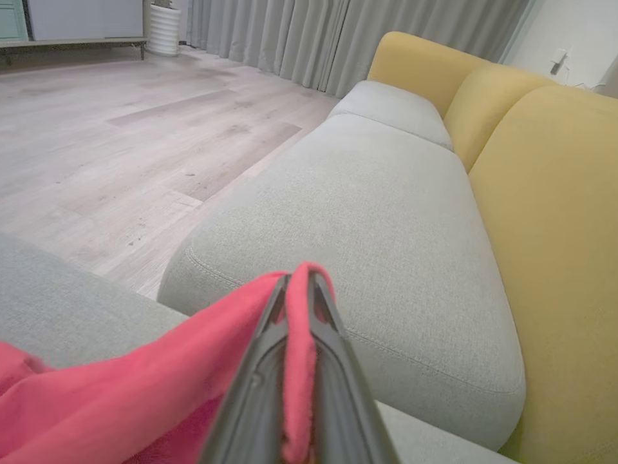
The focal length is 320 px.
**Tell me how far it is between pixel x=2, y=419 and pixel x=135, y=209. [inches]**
about 39.9 in

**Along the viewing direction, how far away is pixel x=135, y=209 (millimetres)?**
about 1018 mm

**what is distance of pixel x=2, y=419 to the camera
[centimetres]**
about 11.7 cm

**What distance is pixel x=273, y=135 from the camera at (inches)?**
about 75.5 in

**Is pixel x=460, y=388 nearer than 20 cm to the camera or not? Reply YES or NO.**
NO

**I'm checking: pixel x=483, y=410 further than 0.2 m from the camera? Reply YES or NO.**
YES

